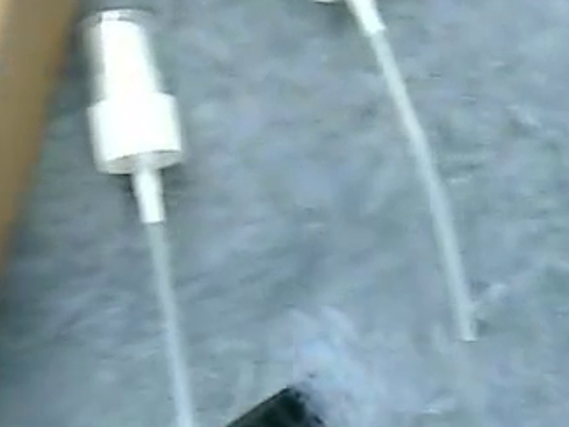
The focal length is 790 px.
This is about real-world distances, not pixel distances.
The straight-line distance between the point at (345, 30) and the point at (171, 39) is 5cm.
The range from the camera to the point at (197, 148) is 24cm.
From where the picture was taken, the point at (171, 39) is about 24cm away.
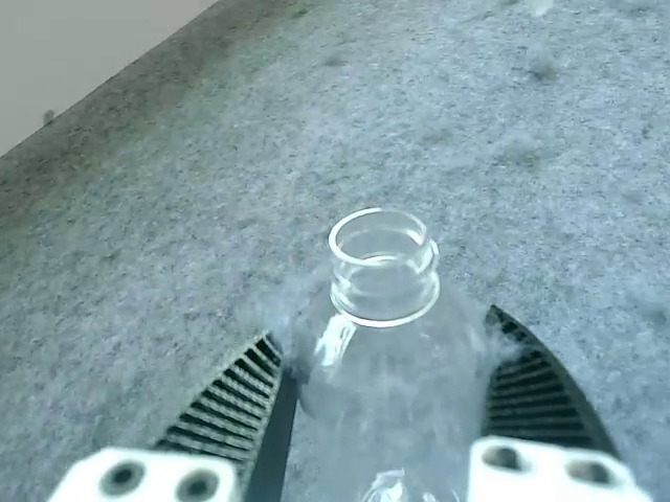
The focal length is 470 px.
The straight-line distance between the point at (517, 121) and the point at (222, 187) is 19cm.
The range from the camera to the point at (667, 364) is 19cm.
From where the picture was taken, the point at (640, 295) is about 21cm away.
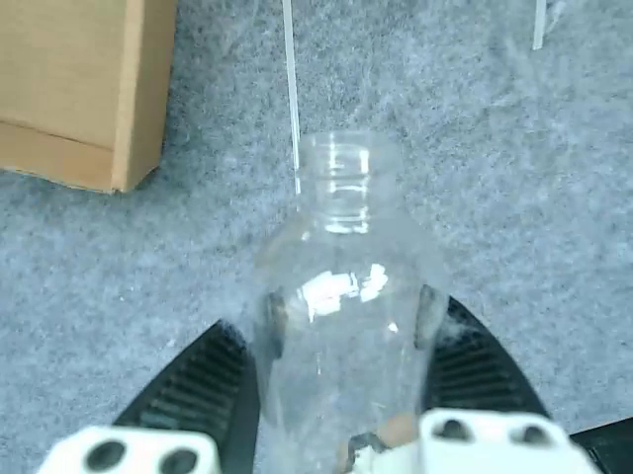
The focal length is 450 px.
The straight-line distance between the point at (586, 378) and the point at (241, 36) is 23cm.
The range from the camera to the point at (500, 122) is 18cm.
From where the picture was taken, the point at (586, 378) is about 23cm away.
